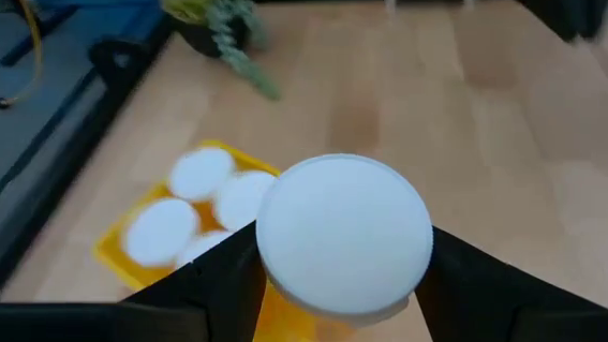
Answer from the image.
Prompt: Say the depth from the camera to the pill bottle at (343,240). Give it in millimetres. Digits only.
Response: 84

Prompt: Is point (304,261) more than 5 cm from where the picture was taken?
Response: Yes.

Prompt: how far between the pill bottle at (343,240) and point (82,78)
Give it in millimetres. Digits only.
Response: 2407

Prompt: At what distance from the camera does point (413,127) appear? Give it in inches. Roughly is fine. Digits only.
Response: 13

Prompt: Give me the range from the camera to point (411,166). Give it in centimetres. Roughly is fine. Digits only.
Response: 29

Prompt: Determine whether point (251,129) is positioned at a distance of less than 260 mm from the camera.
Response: No.

